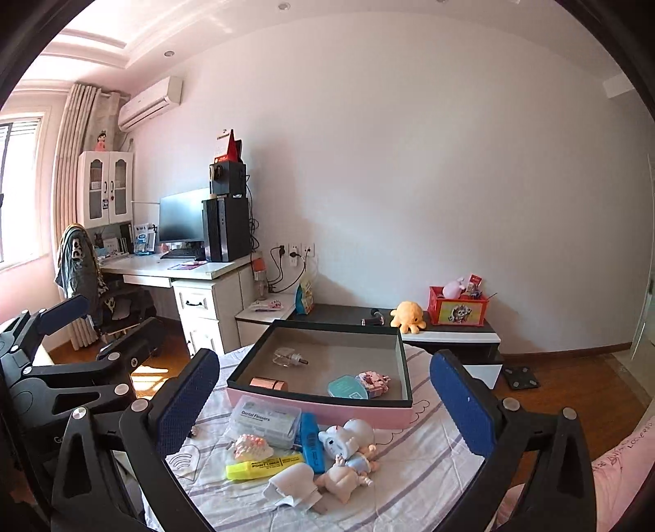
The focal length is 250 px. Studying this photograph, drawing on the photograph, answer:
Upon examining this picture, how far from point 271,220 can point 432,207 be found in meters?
1.009

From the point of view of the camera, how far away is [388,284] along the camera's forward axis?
1.519 m

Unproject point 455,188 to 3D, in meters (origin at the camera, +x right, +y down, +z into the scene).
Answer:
(0.791, -0.548, 1.279)

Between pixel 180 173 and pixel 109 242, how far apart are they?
3.352 ft

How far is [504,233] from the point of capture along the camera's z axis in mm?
1262

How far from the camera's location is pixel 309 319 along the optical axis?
1.421 m

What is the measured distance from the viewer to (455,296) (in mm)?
1270

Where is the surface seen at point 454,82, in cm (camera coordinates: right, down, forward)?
(84.8, -127.1, 107.8)

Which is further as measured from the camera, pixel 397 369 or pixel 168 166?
pixel 168 166

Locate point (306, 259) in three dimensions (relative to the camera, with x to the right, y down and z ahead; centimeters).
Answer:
(-10.3, -13.3, 159.5)

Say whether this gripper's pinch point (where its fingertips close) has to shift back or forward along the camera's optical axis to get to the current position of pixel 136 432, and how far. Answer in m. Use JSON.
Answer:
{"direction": "back", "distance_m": 0.081}

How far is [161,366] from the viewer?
1.485 m

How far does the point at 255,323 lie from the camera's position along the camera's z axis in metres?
1.342

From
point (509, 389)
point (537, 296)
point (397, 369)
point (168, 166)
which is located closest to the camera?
point (397, 369)

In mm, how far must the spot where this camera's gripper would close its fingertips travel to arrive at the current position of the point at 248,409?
241

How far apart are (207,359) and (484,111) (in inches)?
72.24

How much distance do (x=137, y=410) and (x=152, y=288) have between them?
2528 mm

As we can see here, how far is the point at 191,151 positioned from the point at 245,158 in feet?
1.784

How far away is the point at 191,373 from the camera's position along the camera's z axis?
0.083 m

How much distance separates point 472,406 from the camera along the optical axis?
0.067m

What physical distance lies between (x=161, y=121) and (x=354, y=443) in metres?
2.579

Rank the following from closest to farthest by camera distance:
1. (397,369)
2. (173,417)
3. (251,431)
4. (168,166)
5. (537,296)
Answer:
(173,417) < (251,431) < (397,369) < (537,296) < (168,166)

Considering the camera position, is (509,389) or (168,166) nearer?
(509,389)

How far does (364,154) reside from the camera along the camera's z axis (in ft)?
4.441

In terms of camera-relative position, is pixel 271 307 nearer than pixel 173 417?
No

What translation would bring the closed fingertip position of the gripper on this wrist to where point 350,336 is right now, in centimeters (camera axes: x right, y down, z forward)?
(5.9, 8.6, 41.3)

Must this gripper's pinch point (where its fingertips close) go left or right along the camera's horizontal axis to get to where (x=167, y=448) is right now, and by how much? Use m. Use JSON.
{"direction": "left", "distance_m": 0.052}
